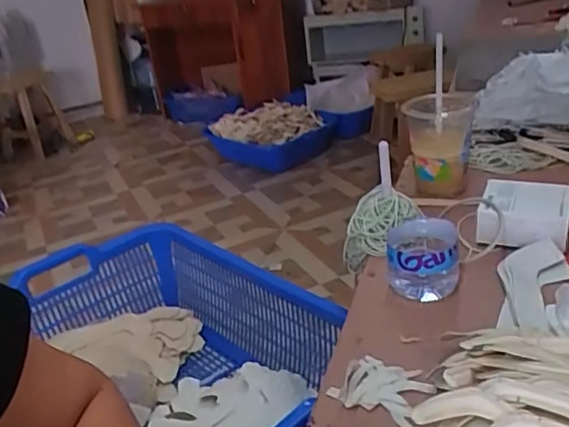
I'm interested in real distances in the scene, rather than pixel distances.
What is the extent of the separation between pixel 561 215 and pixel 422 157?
20.4 cm

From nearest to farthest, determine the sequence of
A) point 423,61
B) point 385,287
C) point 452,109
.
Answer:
1. point 385,287
2. point 452,109
3. point 423,61

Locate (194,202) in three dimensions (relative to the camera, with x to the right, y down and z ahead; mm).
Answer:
(-416, -50, 2677)

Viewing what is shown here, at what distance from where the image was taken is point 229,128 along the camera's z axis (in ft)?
9.67

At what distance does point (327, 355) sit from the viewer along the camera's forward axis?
0.78 metres

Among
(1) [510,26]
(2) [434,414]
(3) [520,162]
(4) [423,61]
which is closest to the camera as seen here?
(2) [434,414]

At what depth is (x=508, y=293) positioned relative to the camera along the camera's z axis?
56.8cm

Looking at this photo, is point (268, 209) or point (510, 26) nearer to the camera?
point (510, 26)

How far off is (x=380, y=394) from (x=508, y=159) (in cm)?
51.6

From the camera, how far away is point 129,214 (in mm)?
2668

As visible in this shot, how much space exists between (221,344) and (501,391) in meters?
0.63

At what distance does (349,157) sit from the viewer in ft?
9.55

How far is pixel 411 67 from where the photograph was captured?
2.69 meters

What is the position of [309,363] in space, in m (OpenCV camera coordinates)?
(0.034, 0.209, 0.807)

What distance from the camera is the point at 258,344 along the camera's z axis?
2.909 feet

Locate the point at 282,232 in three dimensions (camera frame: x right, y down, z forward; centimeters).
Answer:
(-0.8, 7.6, 227.7)

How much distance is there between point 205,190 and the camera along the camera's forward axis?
2.77 meters

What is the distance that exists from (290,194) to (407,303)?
2.12m

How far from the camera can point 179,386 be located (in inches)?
33.59

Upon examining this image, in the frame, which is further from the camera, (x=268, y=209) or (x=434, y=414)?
(x=268, y=209)

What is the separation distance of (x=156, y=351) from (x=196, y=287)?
0.421ft

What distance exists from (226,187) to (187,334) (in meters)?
1.91

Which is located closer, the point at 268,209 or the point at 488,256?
the point at 488,256
